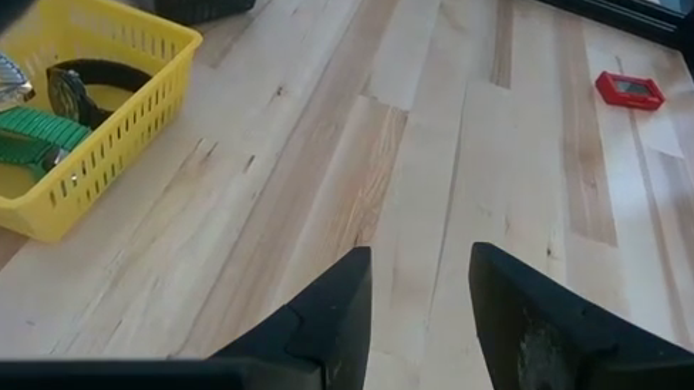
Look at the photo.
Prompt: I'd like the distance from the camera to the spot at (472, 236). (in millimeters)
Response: 309 mm from the camera.

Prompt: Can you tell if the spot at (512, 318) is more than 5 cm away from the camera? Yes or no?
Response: yes

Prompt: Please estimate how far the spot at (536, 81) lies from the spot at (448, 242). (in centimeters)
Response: Around 23.2 cm.

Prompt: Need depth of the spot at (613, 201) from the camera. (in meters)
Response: That's 0.356 m.

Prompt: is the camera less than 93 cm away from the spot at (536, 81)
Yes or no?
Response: yes

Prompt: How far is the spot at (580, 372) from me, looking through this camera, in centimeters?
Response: About 5.8 cm from the camera.

